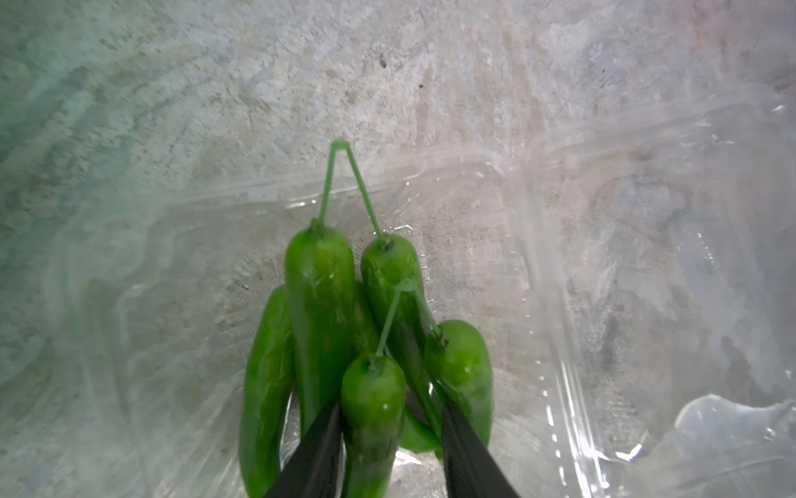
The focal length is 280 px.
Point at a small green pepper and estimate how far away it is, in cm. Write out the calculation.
Pixel: (269, 367)
Edge pixels: (244, 389), (289, 394)
Size in pixels = sqrt((289 - 244)^2 + (394 - 389)^2) = 45 px
Actual size: about 1.5 cm
Depth = focal length * actual size / size in pixels = 280 * 1.5 / 45 = 9.3 cm
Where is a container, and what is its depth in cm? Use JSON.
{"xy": [628, 306], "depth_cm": 19.0}
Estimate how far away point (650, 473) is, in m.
0.188
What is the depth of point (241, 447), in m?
0.099
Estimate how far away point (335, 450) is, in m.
0.083
